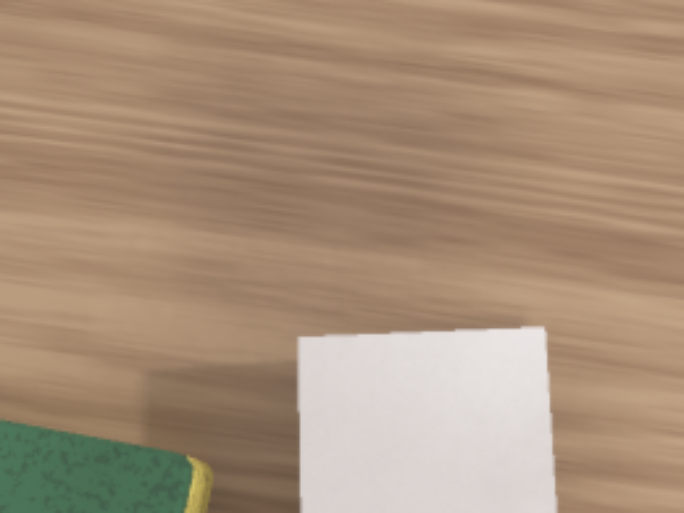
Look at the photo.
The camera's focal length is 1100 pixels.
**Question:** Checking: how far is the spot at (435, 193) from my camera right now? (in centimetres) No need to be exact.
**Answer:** approximately 24 cm

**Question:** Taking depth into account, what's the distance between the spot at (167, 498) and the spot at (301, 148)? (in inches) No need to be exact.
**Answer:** approximately 3 in

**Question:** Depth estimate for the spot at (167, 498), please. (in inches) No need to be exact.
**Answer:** approximately 8 in

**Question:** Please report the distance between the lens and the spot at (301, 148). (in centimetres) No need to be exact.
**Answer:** approximately 25 cm

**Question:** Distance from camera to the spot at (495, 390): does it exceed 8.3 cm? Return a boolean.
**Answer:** true

